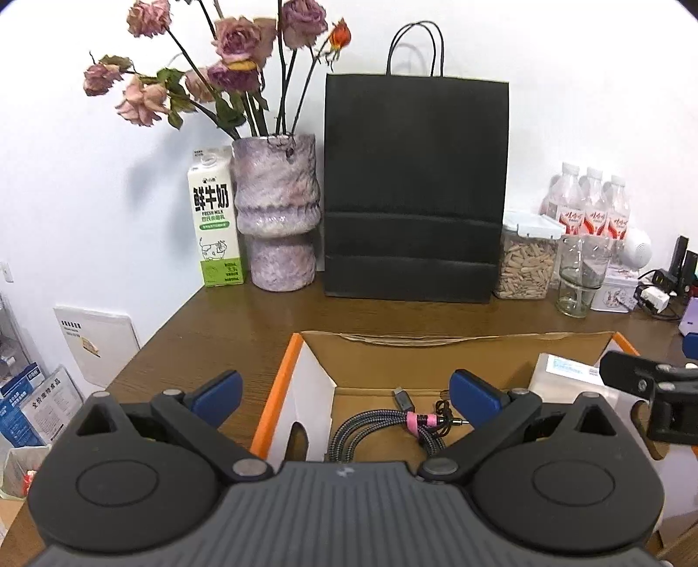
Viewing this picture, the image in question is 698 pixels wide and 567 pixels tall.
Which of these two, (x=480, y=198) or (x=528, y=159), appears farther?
(x=528, y=159)

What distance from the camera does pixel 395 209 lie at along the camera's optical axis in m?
0.441

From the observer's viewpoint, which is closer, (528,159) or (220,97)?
(220,97)

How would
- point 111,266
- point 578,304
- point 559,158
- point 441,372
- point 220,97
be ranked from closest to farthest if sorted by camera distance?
point 441,372, point 220,97, point 578,304, point 559,158, point 111,266

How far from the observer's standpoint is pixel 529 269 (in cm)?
45.1

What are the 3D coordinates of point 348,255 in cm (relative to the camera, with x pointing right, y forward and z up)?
(0.3, 47.4, 5.2)

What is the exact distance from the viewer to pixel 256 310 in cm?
46.9

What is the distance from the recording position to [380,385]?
0.995 ft

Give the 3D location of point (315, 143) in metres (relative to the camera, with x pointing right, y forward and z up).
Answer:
(-0.047, 0.454, 0.223)

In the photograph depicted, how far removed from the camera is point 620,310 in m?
0.421

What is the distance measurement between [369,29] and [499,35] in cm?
22.4

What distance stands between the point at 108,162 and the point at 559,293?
3.125 ft

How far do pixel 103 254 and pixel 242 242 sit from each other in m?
0.481

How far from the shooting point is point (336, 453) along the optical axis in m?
0.237

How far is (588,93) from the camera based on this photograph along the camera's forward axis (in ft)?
1.273

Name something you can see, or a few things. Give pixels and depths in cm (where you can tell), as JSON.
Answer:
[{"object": "black paper bag", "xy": [415, 188], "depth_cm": 42.4}, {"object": "pink band", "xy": [412, 423]}, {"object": "milk carton", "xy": [216, 223], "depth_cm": 49.4}]

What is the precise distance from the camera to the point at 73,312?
2.541 feet

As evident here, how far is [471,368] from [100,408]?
0.955ft
